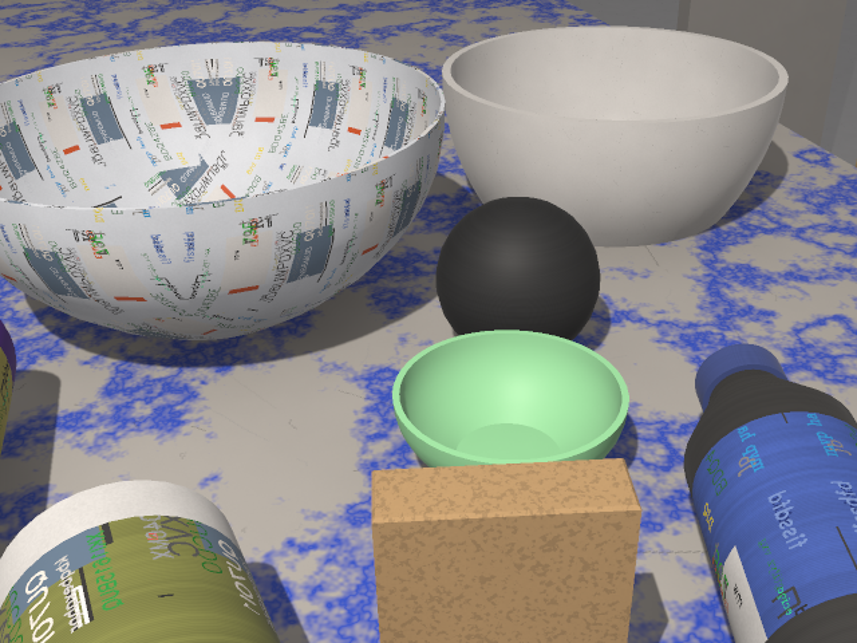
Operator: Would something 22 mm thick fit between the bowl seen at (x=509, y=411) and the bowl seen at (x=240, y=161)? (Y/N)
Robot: Y
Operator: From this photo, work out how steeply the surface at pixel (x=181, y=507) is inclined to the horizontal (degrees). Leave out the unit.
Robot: 36
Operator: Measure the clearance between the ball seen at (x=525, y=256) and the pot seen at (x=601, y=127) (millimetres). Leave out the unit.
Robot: 55
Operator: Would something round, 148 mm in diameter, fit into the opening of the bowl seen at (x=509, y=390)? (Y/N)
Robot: N
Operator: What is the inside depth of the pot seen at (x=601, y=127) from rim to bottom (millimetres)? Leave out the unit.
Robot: 69
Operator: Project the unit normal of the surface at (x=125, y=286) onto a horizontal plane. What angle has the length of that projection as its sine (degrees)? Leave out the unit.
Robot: 68
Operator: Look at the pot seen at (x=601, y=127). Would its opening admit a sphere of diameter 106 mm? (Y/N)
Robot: Y
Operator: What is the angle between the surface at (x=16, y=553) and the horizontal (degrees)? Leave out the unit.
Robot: 43
